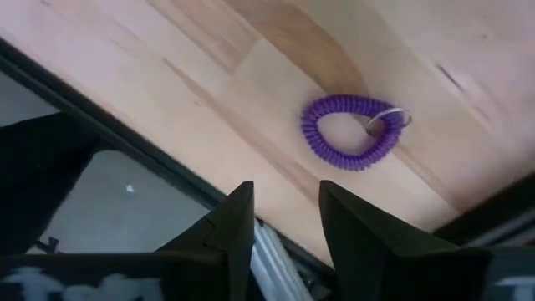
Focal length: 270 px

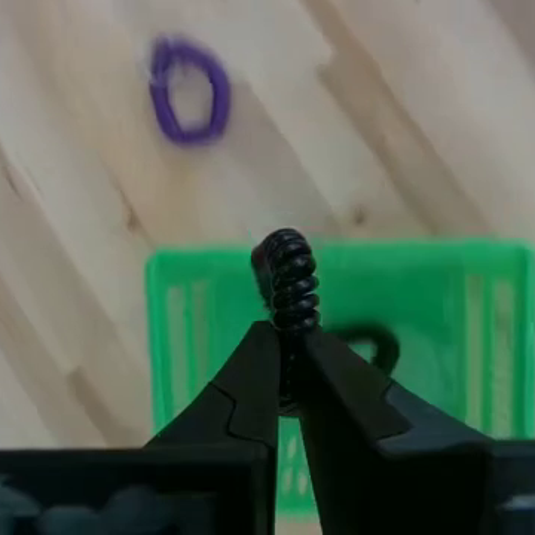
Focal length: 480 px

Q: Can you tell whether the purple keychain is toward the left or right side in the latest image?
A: left
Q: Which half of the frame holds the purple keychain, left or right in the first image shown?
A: right
